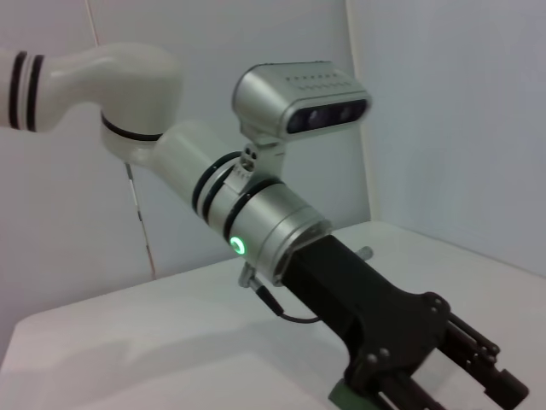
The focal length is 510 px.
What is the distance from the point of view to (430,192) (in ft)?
2.31

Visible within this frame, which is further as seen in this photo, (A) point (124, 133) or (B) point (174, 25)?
(B) point (174, 25)

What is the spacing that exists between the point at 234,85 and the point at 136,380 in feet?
1.41

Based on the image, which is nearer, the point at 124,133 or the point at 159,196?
the point at 124,133

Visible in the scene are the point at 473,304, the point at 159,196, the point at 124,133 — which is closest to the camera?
the point at 124,133

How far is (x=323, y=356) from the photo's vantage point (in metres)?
0.47

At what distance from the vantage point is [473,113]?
0.60m

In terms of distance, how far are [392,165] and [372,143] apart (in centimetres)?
5.9

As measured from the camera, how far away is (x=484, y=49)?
56.5 centimetres

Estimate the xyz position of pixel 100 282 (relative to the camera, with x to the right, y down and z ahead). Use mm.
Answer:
(-246, 105, 716)

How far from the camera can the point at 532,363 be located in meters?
0.42

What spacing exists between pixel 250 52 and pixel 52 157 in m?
0.30

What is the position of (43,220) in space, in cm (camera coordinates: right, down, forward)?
(-30.5, 1.9, 67.5)

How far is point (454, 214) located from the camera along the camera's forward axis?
0.67m

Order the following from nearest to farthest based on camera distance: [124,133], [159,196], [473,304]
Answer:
[124,133] → [473,304] → [159,196]

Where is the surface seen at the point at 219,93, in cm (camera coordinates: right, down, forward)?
(-8.4, -16.0, 73.3)

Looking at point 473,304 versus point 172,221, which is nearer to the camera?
point 473,304

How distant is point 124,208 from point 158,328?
0.662 ft

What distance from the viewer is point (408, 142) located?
2.380 feet

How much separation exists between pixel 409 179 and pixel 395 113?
9.7cm

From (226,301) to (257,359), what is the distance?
0.15 meters

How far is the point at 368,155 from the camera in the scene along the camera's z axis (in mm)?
833

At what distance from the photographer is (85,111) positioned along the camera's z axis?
0.67 metres
